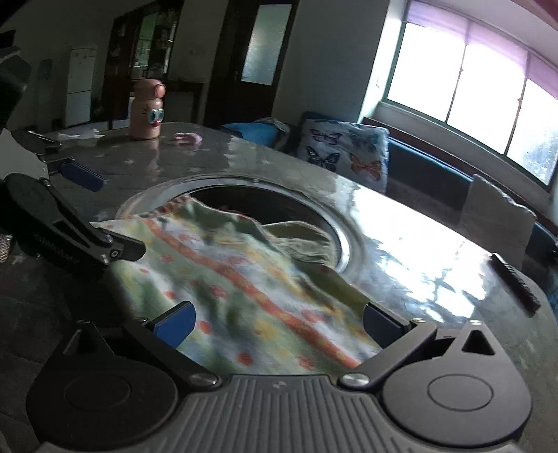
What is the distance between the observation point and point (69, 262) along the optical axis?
11.4cm

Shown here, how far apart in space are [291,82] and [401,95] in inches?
45.64

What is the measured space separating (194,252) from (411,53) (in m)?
2.877

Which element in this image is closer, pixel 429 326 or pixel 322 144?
pixel 429 326

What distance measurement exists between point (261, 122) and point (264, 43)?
1.352m

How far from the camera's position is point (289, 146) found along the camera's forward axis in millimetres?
1774

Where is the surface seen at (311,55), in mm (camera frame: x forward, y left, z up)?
(1737, -263, 1552)

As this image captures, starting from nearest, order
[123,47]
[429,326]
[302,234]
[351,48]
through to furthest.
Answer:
[429,326] < [302,234] < [351,48] < [123,47]

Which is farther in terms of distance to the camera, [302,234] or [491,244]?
[491,244]

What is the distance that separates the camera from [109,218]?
254mm

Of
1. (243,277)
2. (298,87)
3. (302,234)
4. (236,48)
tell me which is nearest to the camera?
(243,277)

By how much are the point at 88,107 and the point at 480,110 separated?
5.555m

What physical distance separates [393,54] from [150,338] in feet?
9.602

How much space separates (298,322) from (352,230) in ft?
0.718

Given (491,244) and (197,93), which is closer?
(491,244)

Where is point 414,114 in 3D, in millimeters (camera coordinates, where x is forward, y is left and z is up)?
(1999, -1280, 1207)

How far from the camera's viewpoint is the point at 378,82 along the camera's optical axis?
1865 mm

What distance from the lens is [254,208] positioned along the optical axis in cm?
35.7

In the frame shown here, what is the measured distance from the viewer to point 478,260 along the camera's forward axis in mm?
391

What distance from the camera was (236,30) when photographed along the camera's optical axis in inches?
82.16

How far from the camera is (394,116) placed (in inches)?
82.59

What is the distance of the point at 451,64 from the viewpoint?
1.668 metres

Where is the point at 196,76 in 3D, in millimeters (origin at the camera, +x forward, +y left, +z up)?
(2374, 956, 1871)
